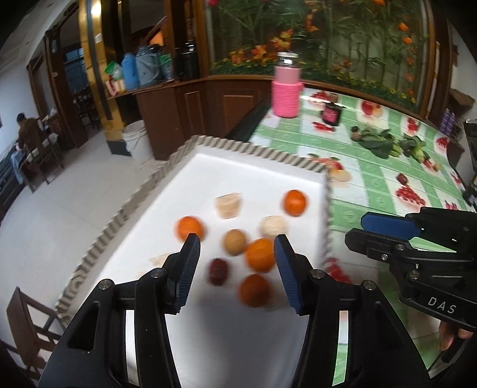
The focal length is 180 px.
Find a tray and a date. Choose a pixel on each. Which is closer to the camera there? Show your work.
Tray: at (256, 167), depth ≈ 28.9 cm
Date: at (218, 271), depth ≈ 16.0 cm
Comparison: 16.0 < 28.9
Answer: date
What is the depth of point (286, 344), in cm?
11.9
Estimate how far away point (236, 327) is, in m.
0.13
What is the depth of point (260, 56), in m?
1.00
